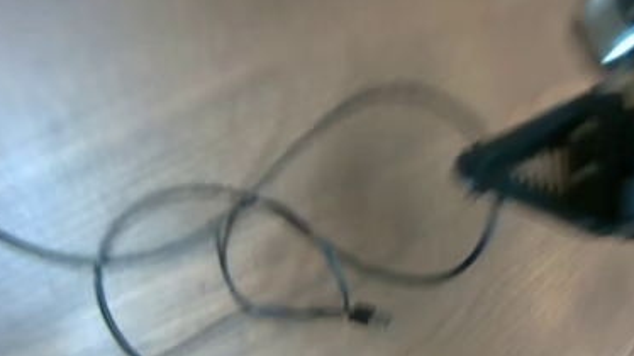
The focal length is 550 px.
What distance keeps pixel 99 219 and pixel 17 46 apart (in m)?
0.121

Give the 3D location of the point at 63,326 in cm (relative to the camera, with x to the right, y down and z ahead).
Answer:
(-16.1, 9.5, 36.1)

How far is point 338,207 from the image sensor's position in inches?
19.29

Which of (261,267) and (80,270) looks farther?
(261,267)

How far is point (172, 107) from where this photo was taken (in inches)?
16.77

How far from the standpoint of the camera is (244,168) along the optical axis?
448mm

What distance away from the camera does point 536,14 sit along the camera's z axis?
2.329ft

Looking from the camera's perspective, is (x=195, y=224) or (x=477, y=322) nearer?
(x=195, y=224)

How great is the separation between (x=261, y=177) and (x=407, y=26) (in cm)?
24.1

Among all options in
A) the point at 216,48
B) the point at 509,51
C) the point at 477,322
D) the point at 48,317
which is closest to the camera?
the point at 48,317

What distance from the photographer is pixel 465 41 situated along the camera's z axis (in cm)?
62.1

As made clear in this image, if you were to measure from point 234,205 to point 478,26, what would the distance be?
378mm

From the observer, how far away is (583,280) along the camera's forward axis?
2.216 feet

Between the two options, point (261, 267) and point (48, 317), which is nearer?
point (48, 317)

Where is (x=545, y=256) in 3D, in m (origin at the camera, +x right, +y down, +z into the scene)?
(0.276, 0.095, 0.639)

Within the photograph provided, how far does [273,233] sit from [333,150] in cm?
9.7

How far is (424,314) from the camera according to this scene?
52.1cm

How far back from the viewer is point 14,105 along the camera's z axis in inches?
14.60

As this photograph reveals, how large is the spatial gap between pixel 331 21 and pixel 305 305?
0.854ft

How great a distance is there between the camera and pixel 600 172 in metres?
0.241

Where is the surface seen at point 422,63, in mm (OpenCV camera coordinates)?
(112, -119, 578)

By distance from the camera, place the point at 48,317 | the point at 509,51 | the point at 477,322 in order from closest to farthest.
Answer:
the point at 48,317 → the point at 477,322 → the point at 509,51

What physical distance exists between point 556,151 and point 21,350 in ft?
1.087
